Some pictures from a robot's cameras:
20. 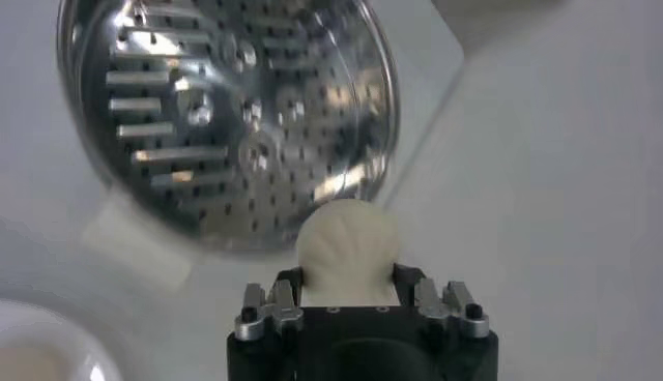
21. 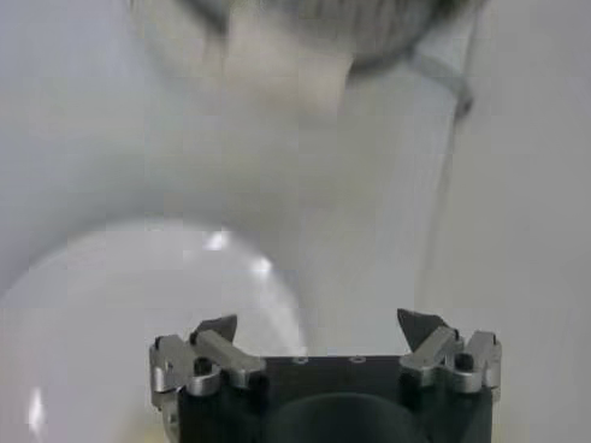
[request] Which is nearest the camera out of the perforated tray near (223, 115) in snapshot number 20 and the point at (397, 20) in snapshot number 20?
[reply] the perforated tray near (223, 115) in snapshot number 20
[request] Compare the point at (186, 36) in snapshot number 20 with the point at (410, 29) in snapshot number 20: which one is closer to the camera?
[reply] the point at (186, 36) in snapshot number 20
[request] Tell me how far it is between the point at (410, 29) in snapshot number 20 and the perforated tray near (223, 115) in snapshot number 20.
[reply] 0.522 m
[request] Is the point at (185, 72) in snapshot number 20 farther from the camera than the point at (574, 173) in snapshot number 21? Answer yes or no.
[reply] no
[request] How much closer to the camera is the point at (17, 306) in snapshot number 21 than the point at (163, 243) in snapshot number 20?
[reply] 0.093 m
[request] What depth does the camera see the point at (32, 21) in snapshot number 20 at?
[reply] 0.383 m
